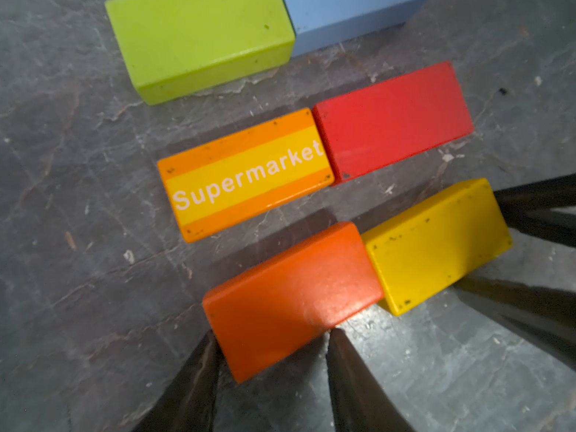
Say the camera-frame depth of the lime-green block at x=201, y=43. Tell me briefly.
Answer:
I'd estimate 8.4 centimetres.
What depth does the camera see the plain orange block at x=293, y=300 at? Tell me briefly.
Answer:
8.8 centimetres, roughly.
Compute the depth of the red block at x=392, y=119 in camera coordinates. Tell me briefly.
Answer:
Depth: 9.8 centimetres.
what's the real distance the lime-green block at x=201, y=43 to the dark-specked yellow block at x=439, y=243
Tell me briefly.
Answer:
It comes to 11.3 centimetres.
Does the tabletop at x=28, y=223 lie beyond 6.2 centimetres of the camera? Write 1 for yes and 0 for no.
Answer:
1
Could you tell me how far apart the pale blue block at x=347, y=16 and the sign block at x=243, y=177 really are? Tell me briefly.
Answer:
Roughly 7.1 centimetres in a straight line.
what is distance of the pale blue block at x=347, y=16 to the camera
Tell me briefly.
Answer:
Close to 9.5 centimetres.
